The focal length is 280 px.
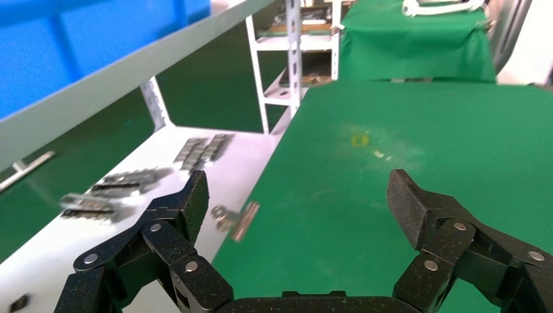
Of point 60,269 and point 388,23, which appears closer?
point 60,269

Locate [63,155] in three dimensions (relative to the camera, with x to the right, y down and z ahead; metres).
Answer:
(-1.779, -0.037, 2.341)

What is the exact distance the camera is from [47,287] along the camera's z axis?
51.3cm

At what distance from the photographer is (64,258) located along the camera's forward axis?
56.0 centimetres

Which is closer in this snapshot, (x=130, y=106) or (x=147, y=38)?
(x=147, y=38)

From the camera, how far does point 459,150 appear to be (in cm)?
51.7

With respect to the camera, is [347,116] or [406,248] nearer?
[406,248]

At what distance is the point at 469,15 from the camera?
4.089 feet

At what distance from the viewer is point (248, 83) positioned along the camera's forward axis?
3.035 meters

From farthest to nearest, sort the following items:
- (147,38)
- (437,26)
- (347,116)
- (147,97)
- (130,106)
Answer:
(130,106)
(437,26)
(147,97)
(347,116)
(147,38)

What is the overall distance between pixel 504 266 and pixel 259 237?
344 mm

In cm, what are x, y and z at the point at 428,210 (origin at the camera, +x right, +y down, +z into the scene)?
(6.3, 2.1, 11.6)

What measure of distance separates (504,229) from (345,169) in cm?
23.8

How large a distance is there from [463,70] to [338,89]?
872mm

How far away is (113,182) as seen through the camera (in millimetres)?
710

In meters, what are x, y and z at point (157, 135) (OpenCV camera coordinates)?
(-0.386, -0.078, 0.912)

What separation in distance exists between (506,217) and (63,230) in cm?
82.8

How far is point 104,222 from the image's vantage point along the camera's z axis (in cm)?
62.4

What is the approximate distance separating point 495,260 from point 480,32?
56.48 inches

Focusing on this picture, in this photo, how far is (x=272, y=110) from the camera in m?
2.314

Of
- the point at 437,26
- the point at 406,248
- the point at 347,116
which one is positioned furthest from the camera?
the point at 437,26

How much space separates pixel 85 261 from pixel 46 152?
2.939 metres

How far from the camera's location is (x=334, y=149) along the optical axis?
1.836ft
